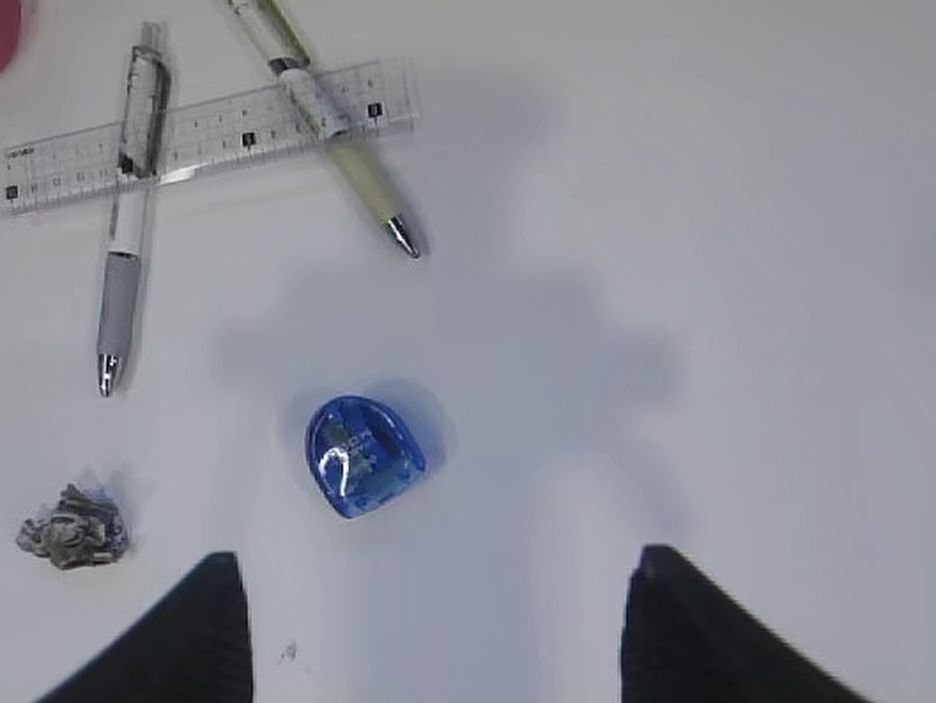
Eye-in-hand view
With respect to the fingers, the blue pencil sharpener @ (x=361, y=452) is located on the left.
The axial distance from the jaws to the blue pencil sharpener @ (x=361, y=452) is 16.8 cm.
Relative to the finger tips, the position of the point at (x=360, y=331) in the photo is higher.
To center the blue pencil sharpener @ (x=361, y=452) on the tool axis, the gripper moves 2.1 cm left and 7.2 cm down.
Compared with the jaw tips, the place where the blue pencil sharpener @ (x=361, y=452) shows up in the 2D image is higher.
